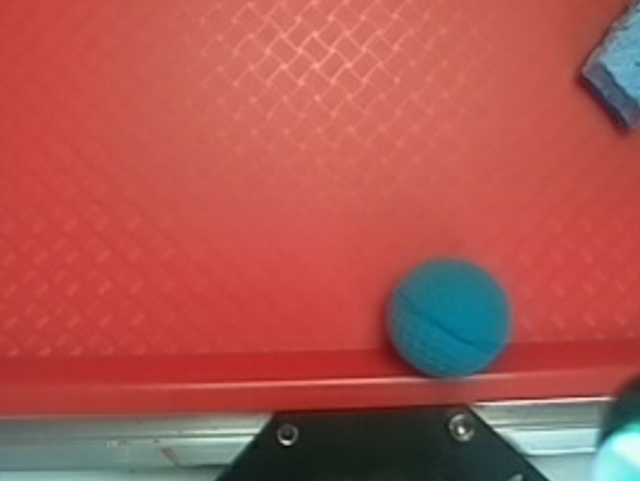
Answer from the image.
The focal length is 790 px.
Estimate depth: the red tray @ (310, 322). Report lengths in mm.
approximately 281 mm

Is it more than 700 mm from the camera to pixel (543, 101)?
no

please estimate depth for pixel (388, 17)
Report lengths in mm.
approximately 286 mm

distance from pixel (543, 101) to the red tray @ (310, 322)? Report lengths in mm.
approximately 117 mm

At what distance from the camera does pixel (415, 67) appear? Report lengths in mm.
approximately 286 mm

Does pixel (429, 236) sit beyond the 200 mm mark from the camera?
yes

